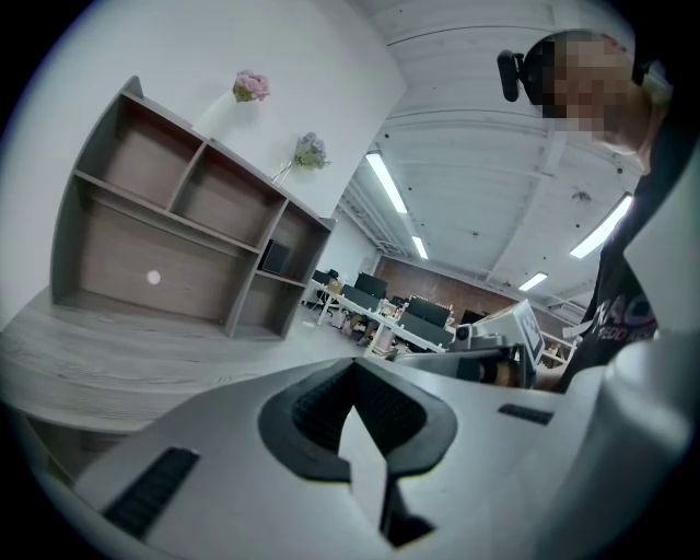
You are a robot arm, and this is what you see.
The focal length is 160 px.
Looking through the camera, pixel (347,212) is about 3.316 meters away.
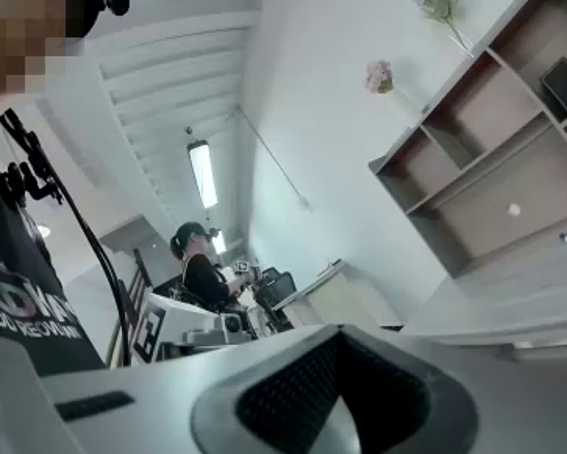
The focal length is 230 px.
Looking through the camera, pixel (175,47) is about 1.299 meters away.
